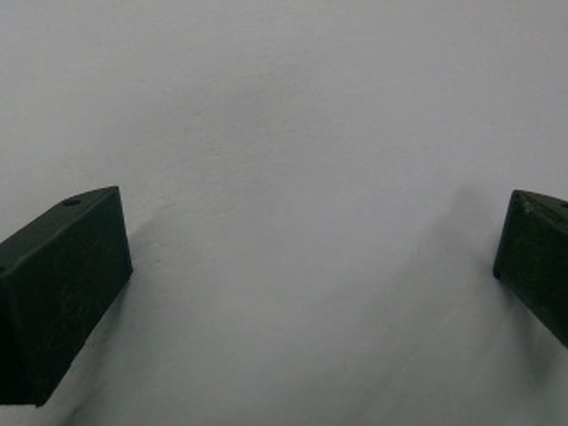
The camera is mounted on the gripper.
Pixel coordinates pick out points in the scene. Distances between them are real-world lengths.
The straight-line distance between pixel x=288, y=157 and pixel x=41, y=126 is 7.4 centimeters.
The straight-line distance between pixel x=125, y=329 and pixel x=192, y=125 is 6.0 centimeters.
The camera sees pixel x=41, y=126 at a depth of 11.5 centimeters.
The distance from the camera to pixel x=192, y=125 is 11.6 centimeters.
The straight-line distance between pixel x=354, y=41 and pixel x=561, y=210 is 8.7 centimeters.
In this image, the depth of pixel x=547, y=354 is roughly 9.0 centimeters.
Of pixel x=561, y=210 and pixel x=354, y=41, nearest the camera position is pixel x=561, y=210.
